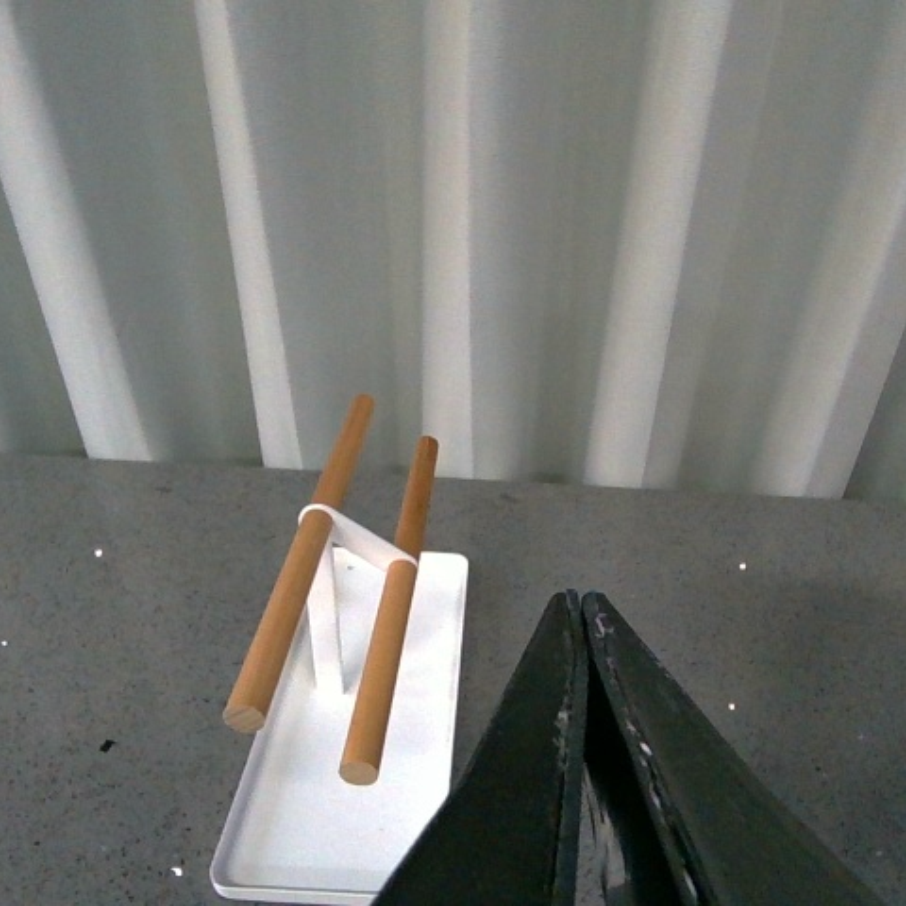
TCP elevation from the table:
28.4 centimetres
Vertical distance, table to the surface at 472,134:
28.5 centimetres
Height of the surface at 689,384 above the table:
10.1 centimetres
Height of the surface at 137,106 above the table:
28.4 centimetres
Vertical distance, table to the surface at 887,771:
0.0 centimetres
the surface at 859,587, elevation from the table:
0.0 centimetres
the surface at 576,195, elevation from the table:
24.1 centimetres
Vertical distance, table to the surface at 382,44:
33.2 centimetres
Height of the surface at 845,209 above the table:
24.6 centimetres
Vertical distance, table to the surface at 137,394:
6.5 centimetres
